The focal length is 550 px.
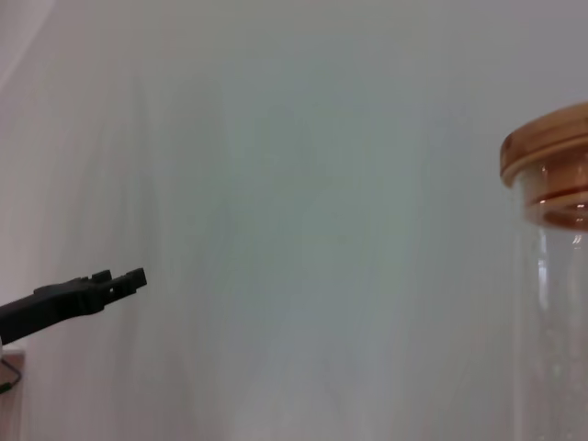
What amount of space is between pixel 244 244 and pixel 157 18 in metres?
0.345

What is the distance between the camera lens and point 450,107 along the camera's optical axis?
1.552 ft

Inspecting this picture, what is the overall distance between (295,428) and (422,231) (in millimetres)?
237

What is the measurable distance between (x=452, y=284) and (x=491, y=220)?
0.061 m

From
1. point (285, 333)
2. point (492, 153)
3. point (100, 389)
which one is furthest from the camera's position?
point (100, 389)

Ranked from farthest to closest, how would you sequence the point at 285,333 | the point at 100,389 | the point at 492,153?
the point at 100,389 > the point at 285,333 > the point at 492,153

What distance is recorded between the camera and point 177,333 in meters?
0.669

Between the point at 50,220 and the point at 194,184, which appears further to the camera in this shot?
the point at 50,220

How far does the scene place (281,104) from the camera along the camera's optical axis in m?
0.597

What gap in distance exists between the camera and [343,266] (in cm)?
53.2

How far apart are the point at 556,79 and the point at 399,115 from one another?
0.429 feet

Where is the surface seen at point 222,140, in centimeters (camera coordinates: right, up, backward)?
(-9.0, 9.6, -64.5)

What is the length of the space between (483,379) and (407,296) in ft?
0.295

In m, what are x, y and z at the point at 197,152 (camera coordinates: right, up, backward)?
(-0.123, 0.085, -0.669)

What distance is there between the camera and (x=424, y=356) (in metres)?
0.471

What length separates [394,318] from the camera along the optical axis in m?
0.491

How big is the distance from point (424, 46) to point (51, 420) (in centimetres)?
72.6

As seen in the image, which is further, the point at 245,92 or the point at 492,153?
the point at 245,92

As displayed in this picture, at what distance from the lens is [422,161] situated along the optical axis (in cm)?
48.6

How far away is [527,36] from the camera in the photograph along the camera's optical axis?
44.4cm

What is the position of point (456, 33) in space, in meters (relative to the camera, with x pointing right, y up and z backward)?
(0.132, 0.161, -0.476)

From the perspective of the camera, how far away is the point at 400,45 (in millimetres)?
509

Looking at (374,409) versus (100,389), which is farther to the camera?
(100,389)
